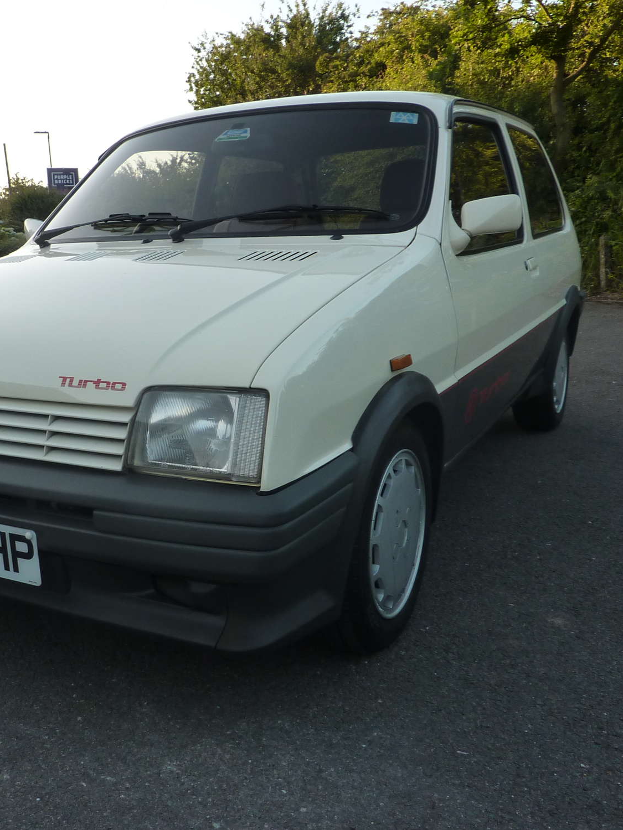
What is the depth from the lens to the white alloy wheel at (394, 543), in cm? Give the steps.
Opposite edges: (407, 448), (390, 618)
True size parallel to the image plane ≈ 39.0 cm
Size in the image = √((407 − 390)² + (618 − 448)²) = 171 px
Focal length ≈ 800 px
Distance = focal length × true size ÷ size in the image = 800 × 39.0 ÷ 171 = 182.5 cm
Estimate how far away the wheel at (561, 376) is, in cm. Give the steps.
Opposite edges: (564, 341), (558, 422)
True size parallel to the image plane ≈ 37.6 cm
Size in the image = √((564 − 558)² + (422 − 341)²) = 81 px
Distance = focal length × true size ÷ size in the image = 800 × 37.6 ÷ 81 = 371.4 cm
